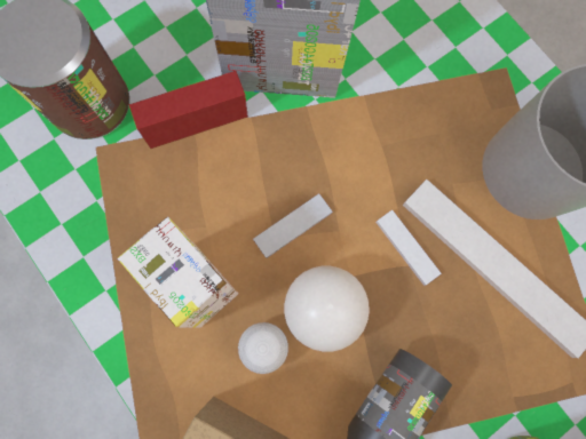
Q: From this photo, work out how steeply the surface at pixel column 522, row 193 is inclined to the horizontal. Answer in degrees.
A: 88 degrees.
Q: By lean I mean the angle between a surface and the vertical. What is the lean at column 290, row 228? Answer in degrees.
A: 90 degrees.
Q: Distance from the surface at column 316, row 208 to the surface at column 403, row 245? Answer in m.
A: 0.082 meters.
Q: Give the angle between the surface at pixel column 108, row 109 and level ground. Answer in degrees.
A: 90 degrees.
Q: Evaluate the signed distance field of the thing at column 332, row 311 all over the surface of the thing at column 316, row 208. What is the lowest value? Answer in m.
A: 0.036 meters.
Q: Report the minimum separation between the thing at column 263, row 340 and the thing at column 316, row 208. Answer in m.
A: 0.056 meters.
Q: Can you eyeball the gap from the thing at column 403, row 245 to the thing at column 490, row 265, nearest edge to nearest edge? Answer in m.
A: 0.013 meters.
